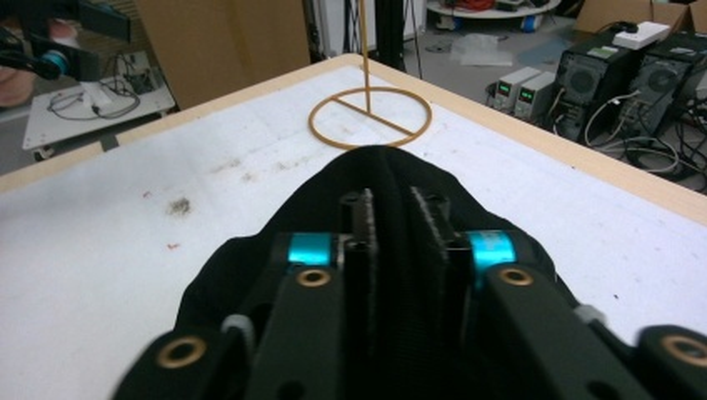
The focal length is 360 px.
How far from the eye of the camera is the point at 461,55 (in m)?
2.235

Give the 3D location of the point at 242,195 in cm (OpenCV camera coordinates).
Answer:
(-11.4, -0.4, 37.4)

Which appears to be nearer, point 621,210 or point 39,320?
point 39,320

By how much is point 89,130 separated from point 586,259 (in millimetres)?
2021

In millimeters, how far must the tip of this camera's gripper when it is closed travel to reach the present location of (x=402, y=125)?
355

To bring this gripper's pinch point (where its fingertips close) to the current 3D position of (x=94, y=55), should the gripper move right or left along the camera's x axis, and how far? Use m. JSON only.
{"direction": "left", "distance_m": 0.203}

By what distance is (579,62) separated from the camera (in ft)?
4.199

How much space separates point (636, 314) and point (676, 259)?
2.75 inches

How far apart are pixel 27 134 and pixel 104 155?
174.5 centimetres

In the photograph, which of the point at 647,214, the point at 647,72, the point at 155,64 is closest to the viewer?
the point at 647,214

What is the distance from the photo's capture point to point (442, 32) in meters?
2.597

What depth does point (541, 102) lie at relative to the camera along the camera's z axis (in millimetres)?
1555

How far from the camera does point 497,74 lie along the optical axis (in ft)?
6.655

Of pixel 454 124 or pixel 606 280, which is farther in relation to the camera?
pixel 454 124

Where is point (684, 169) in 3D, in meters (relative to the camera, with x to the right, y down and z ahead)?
(1.183, -0.108, 1.287)

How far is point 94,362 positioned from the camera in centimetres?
25.0

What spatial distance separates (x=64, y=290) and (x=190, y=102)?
67.30 inches

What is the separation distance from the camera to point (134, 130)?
1.743 ft

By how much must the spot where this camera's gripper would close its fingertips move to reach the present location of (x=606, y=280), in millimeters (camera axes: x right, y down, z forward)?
(177, 54, 153)

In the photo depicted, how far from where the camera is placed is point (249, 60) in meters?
1.828

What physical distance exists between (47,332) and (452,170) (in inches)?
14.65

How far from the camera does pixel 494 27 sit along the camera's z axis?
2.599 m

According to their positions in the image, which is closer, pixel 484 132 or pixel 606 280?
pixel 606 280

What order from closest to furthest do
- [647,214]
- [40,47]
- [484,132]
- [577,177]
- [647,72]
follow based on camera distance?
[40,47] → [647,214] → [577,177] → [484,132] → [647,72]

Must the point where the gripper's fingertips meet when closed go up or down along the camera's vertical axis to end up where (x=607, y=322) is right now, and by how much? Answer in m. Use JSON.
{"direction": "down", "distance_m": 0.076}

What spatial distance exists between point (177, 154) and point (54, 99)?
6.997 ft

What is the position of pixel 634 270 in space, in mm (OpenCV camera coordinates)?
(211, 54, 270)
